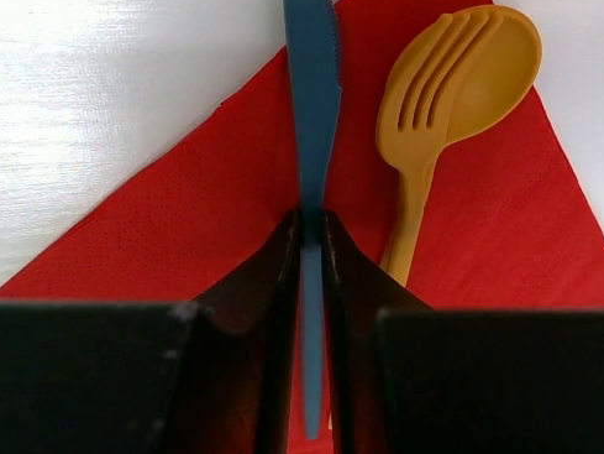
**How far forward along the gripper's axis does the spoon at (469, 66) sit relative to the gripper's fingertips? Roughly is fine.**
about 20 millimeters

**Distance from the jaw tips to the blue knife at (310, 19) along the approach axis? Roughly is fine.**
about 23 millimeters

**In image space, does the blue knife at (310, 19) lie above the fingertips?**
yes

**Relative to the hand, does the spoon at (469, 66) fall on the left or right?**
right

